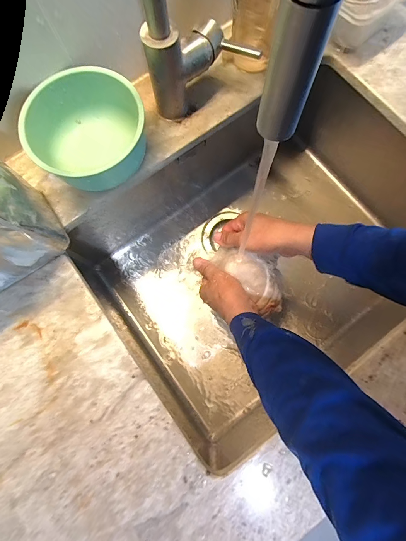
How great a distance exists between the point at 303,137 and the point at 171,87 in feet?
1.201

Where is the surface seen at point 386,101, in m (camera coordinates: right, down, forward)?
(0.272, -0.250, 0.430)

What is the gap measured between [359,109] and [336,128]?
0.228 ft

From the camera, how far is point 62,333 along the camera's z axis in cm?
36.5

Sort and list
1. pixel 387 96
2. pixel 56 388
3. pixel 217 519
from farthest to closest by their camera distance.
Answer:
pixel 387 96 > pixel 56 388 > pixel 217 519

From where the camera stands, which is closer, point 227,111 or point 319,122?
point 227,111

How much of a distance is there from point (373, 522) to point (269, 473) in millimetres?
143

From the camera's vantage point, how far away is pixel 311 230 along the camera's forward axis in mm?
394

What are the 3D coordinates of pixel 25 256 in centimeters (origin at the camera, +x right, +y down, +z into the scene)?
(-21.1, -1.6, 34.5)

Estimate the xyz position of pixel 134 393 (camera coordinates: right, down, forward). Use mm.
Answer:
(-82, 147, 347)

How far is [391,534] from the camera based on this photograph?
0.193 metres

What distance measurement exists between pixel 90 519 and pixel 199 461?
131 mm

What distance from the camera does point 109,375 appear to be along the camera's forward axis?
1.156 ft

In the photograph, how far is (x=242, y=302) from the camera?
0.428 meters

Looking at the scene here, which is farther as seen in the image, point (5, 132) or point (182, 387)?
point (182, 387)

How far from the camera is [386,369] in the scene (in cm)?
34.4

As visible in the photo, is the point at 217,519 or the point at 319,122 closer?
the point at 217,519

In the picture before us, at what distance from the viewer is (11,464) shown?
0.331m

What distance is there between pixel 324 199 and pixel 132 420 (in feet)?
1.885

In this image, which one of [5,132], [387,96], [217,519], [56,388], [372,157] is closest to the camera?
[217,519]

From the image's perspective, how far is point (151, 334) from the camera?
22.87 inches

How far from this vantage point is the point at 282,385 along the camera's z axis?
0.307 m

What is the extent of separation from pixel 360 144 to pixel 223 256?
33.3cm
